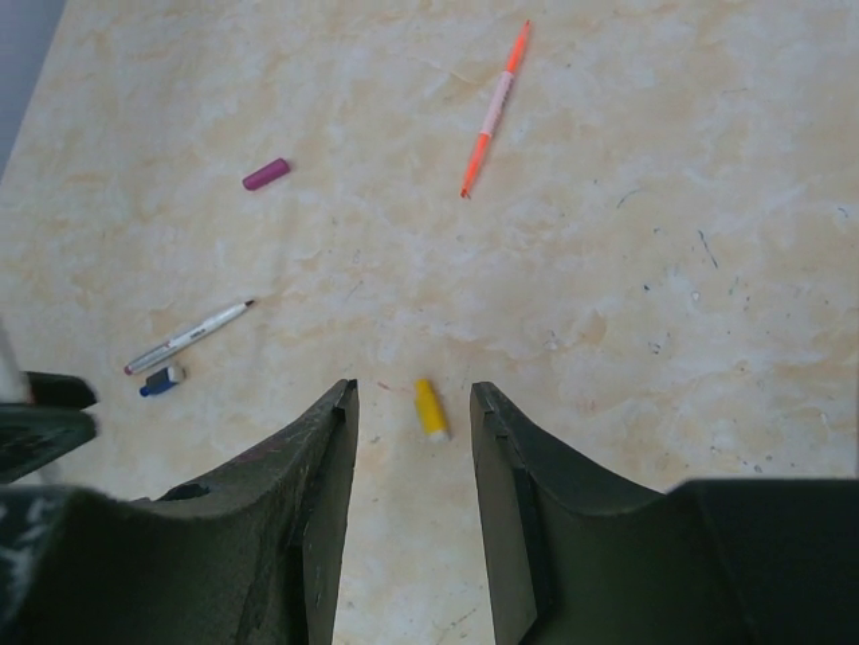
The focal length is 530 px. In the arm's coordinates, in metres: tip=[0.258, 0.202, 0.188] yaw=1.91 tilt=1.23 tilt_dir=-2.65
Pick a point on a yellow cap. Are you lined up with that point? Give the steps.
Yellow cap: pixel (431, 413)
Going straight down, the gripper lands at: (539, 453)
Gap right in the image ≈ -0.061 m
Gap up in the image ≈ 0.025 m
Image right, in the arm's axes = (cos(yaw), sin(yaw)) = (cos(1.91), sin(1.91)) = (-0.333, 0.943)
Image up, in the arm's axes = (-sin(yaw), cos(yaw)) = (-0.943, -0.333)
Move = gap right × image right + gap up × image up = -0.061 × (-0.333, 0.943) + 0.025 × (-0.943, -0.333) = (-0.003, -0.066) m
New position = tip + move = (0.258, 0.202) + (-0.003, -0.066) = (0.255, 0.136) m
Length of the move = √((-0.003)² + (-0.066)²) = 0.066 m
Lined up (within 0.02 m)? 0.066 ≥ 0.02, so no
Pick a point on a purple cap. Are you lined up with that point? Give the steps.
Purple cap: pixel (278, 167)
Going straight down, the gripper lands at: (539, 453)
Gap right in the image ≈ -0.190 m
Gap up in the image ≈ 0.230 m
Image right, in the arm's axes = (cos(yaw), sin(yaw)) = (cos(1.91), sin(1.91)) = (-0.333, 0.943)
Image up, in the arm's axes = (-sin(yaw), cos(yaw)) = (-0.943, -0.333)
Move = gap right × image right + gap up × image up = -0.190 × (-0.333, 0.943) + 0.230 × (-0.943, -0.333) = (-0.154, -0.256) m
New position = tip + move = (0.258, 0.202) + (-0.154, -0.256) = (0.104, -0.054) m
Length of the move = √((-0.154)² + (-0.256)²) = 0.299 m
Lined up (within 0.02 m)? 0.299 ≥ 0.02, so no
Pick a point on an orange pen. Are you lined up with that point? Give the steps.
Orange pen: pixel (505, 81)
Going straight down, the gripper lands at: (539, 453)
Gap right in the image ≈ -0.002 m
Gap up in the image ≈ 0.251 m
Image right, in the arm's axes = (cos(yaw), sin(yaw)) = (cos(1.91), sin(1.91)) = (-0.333, 0.943)
Image up, in the arm's axes = (-sin(yaw), cos(yaw)) = (-0.943, -0.333)
Move = gap right × image right + gap up × image up = -0.002 × (-0.333, 0.943) + 0.251 × (-0.943, -0.333) = (-0.236, -0.085) m
New position = tip + move = (0.258, 0.202) + (-0.236, -0.085) = (0.022, 0.117) m
Length of the move = √((-0.236)² + (-0.085)²) = 0.251 m
Lined up (within 0.02 m)? 0.251 ≥ 0.02, so no
